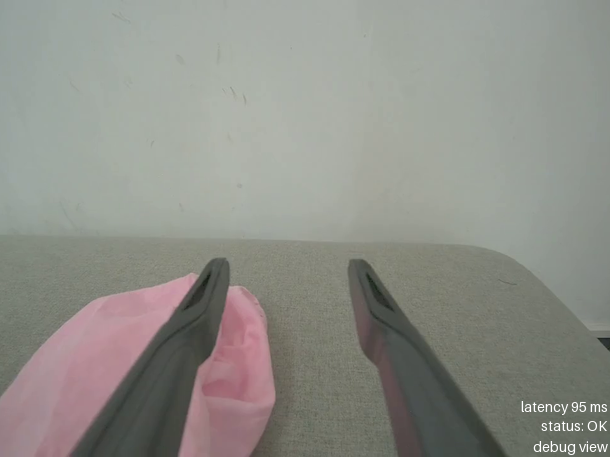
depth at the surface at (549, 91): 48 centimetres.
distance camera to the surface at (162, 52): 47 centimetres.
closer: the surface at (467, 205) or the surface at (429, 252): The surface at (429, 252).
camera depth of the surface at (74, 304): 32 centimetres.
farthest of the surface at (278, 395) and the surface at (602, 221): The surface at (602, 221).
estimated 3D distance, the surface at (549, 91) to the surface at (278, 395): 57 centimetres.
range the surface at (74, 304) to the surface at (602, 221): 84 centimetres.
